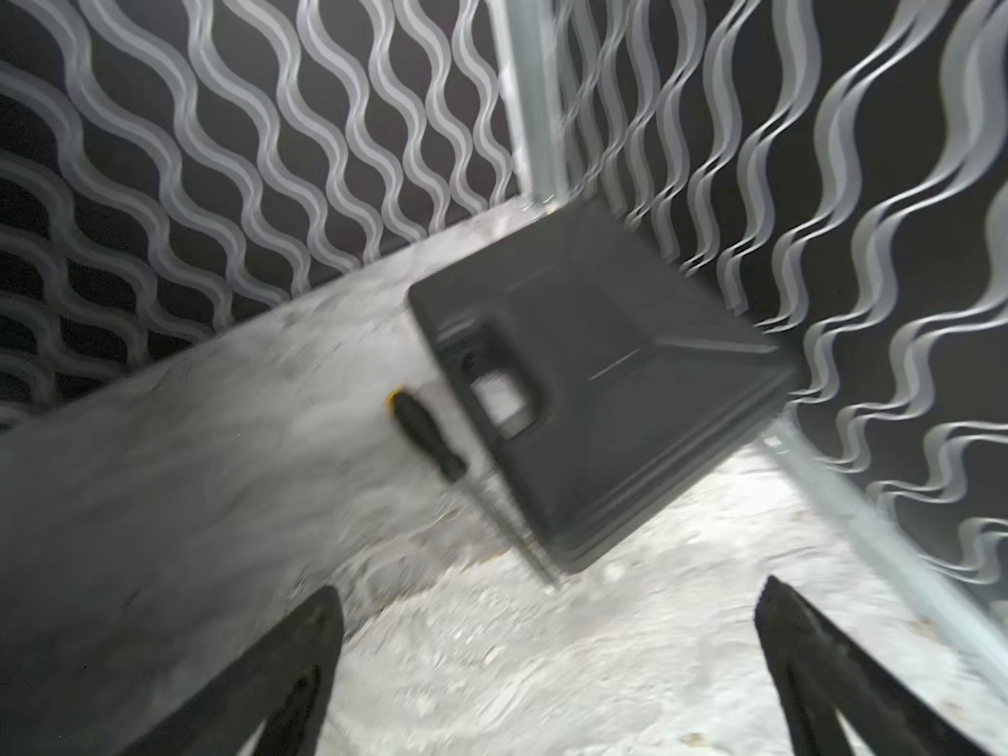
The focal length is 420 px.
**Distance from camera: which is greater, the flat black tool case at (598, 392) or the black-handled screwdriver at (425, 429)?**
The black-handled screwdriver.

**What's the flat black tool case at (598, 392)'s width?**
188 mm.

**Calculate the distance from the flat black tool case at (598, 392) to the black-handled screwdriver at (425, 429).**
137 mm.

